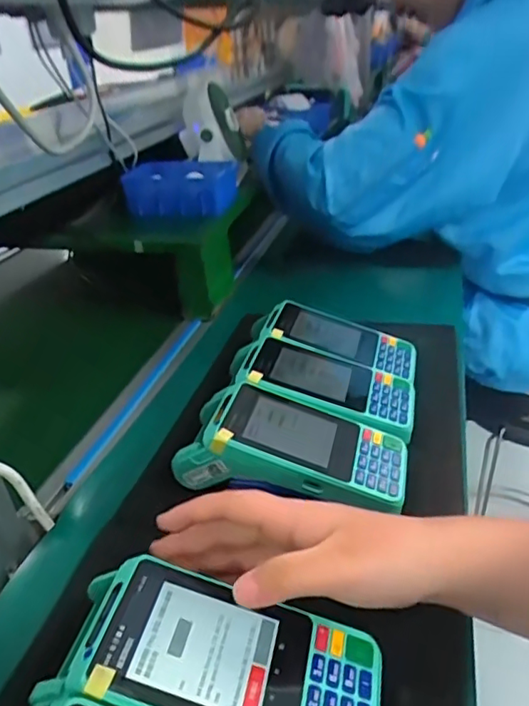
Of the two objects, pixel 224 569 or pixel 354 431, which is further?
pixel 354 431

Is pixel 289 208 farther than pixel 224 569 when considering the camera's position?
Yes

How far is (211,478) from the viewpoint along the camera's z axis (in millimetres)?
422

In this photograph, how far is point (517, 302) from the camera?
0.867 metres

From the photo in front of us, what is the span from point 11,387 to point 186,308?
421 mm

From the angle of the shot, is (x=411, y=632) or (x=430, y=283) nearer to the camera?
(x=411, y=632)

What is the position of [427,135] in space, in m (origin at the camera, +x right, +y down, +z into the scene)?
(0.211, -0.281, 0.724)

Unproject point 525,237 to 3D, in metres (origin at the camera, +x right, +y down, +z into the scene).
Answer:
(0.403, -0.178, 0.862)

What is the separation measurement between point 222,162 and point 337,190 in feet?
0.648

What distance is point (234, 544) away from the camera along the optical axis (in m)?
0.326

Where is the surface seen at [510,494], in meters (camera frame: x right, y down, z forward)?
(0.652, 0.375, 1.479)

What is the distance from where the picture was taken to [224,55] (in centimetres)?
212.4

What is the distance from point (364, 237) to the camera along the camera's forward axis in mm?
805

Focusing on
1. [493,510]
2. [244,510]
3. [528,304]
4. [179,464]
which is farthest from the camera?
[493,510]

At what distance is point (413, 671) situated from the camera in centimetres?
30.5

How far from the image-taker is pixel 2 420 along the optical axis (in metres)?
0.958

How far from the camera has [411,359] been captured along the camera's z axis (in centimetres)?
55.1

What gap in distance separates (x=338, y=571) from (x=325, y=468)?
5.40 inches

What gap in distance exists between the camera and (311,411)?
1.495ft

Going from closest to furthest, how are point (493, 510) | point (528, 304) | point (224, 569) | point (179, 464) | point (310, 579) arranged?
point (310, 579), point (224, 569), point (179, 464), point (528, 304), point (493, 510)

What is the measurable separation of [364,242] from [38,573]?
0.614 meters

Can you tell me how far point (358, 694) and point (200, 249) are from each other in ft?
1.653

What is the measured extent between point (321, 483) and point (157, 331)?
16.97 inches
